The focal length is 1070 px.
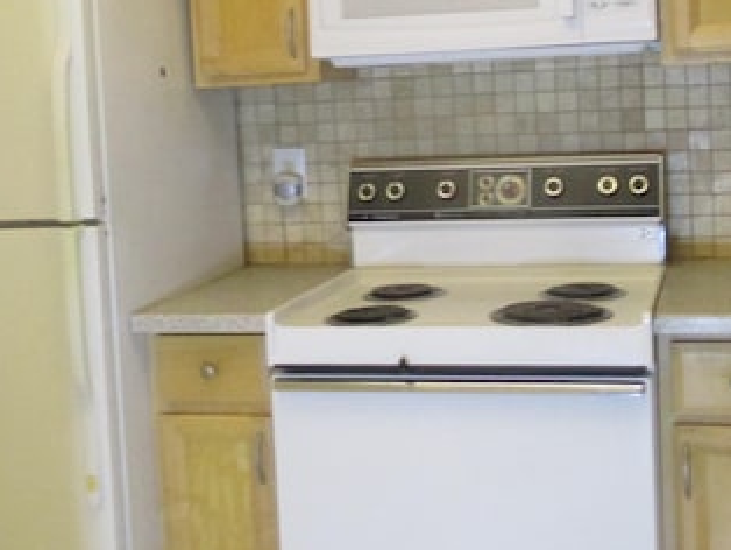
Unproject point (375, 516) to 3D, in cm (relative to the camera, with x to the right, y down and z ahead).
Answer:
(2, 46, 211)

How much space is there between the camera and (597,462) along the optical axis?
1968mm

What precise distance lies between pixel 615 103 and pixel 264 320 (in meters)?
0.96

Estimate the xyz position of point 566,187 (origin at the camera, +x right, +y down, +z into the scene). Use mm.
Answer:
(464, -200, 2437)

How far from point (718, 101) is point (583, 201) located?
1.27ft

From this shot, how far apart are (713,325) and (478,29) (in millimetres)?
763

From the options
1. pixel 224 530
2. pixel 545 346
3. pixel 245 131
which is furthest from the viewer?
pixel 245 131

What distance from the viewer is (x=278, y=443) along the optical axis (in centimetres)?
215

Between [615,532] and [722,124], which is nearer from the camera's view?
[615,532]

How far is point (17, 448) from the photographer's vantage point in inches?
87.5

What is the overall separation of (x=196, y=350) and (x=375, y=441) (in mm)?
434

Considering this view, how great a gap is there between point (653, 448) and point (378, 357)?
20.8 inches

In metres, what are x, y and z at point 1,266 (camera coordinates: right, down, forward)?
(-0.70, -0.02, 2.16)

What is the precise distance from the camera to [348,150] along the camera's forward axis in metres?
2.66

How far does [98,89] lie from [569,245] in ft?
3.57

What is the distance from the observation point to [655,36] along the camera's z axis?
2102 millimetres

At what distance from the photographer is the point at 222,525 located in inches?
90.6

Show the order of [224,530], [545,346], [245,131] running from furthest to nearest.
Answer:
[245,131] → [224,530] → [545,346]

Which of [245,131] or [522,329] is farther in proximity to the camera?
[245,131]

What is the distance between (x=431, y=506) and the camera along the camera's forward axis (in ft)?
6.78

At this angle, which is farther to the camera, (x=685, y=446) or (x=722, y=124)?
(x=722, y=124)

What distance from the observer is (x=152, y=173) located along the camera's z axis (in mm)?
2309

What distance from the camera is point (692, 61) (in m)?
2.12
